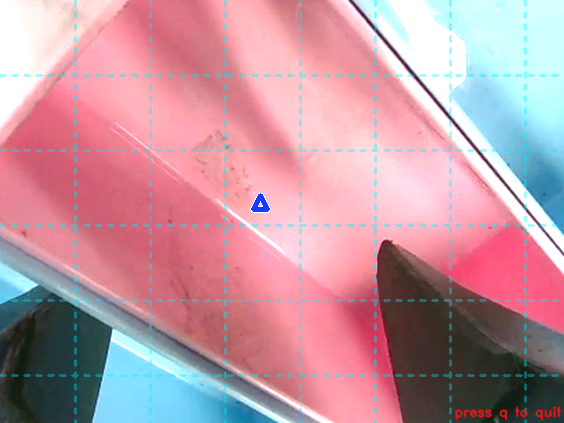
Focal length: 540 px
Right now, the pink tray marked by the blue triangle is 36 mm from the gripper tips.
